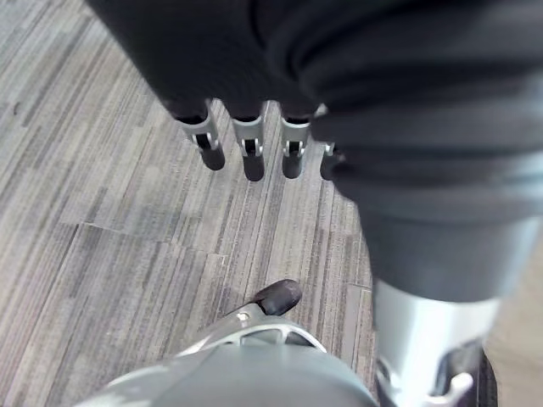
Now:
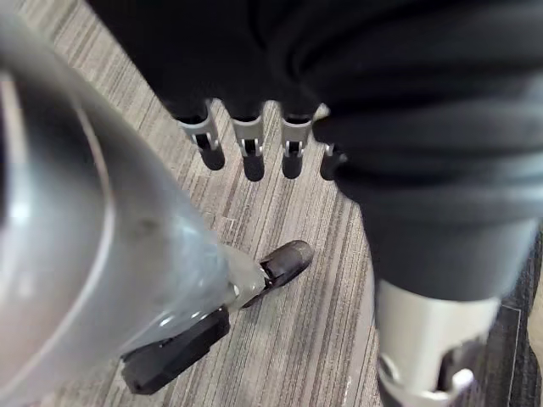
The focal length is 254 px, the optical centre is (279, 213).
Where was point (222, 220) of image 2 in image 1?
[214, 257]
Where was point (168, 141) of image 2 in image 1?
[160, 186]
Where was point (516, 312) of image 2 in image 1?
hidden
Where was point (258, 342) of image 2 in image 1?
hidden
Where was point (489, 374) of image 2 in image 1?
hidden
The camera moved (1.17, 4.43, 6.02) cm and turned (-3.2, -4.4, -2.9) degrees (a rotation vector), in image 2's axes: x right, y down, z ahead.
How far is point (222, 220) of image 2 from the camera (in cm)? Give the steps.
Match in image 1: (214, 257)
Lens distortion: small
With the camera's turn undone = (214, 257) rotated by (3.2, 4.4, 2.9) degrees = (233, 239)
Shift in y = 239 − 220 = 19 px
Pixels from centre = 239 − 213 = 26 px
Depth = (focal length × move down − pixels from centre × move ahead) ÷ shift = (254 × 4.43 − 26 × 6.02) ÷ 19 = (1125.22 − 156.52) ÷ 19 = 968.7 ÷ 19 = 51.0 cm
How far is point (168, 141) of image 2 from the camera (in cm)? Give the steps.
Match in image 1: (160, 186)
Lens distortion: small
With the camera's turn undone = (160, 186) rotated by (3.2, 4.4, 2.9) degrees = (184, 167)
Shift in y = 167 − 141 = 26 px
Pixels from centre = 167 − 213 = -46 px
Depth = (focal length × move down − pixels from centre × move ahead) ÷ shift = (254 × 4.43 − (-46) × 6.02) ÷ 26 = (1125.22 − (-276.92)) ÷ 26 = 1402.14 ÷ 26 = 53.9 cm
